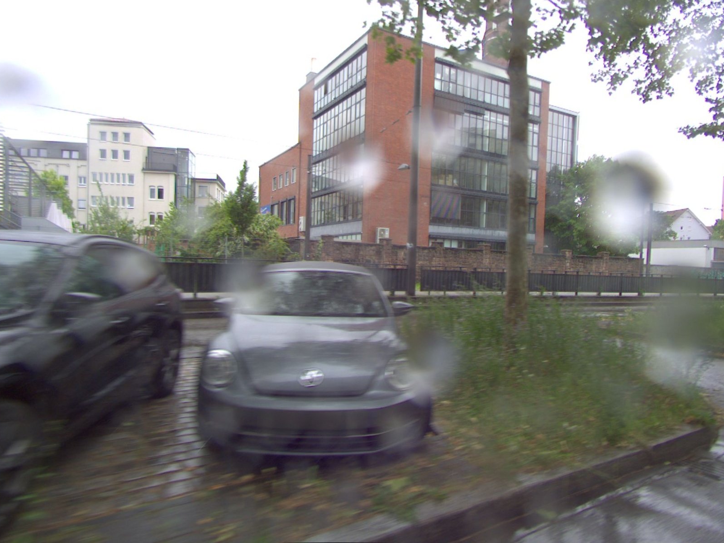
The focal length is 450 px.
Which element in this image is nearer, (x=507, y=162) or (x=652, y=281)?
(x=507, y=162)

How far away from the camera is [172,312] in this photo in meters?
5.21

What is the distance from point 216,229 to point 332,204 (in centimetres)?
1861

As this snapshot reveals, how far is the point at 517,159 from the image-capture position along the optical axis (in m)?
6.46

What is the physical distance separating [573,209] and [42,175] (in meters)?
55.8

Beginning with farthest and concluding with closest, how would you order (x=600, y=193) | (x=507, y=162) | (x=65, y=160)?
(x=65, y=160) > (x=600, y=193) > (x=507, y=162)

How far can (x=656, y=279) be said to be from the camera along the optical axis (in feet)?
72.7

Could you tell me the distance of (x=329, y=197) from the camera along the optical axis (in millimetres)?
42701

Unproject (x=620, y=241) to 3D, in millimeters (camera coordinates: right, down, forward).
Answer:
(23938, -2701, 42883)

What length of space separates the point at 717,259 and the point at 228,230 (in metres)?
50.3

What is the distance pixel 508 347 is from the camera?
541cm

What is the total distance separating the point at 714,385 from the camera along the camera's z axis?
616 cm

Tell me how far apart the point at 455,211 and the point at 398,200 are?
5540 mm

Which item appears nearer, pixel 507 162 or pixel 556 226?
pixel 507 162

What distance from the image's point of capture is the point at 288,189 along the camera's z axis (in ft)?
150

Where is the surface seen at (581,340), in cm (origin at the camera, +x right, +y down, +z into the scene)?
(268, 81, 562)

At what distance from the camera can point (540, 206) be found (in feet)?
138

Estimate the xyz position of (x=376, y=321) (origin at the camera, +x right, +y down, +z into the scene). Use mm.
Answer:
(106, 378, 3468)

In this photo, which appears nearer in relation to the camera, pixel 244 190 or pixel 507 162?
pixel 507 162

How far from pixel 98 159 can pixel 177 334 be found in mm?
79437

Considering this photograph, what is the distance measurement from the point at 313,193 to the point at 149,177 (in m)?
44.8

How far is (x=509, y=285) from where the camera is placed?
654 centimetres

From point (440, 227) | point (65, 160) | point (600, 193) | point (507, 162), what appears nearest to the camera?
point (507, 162)
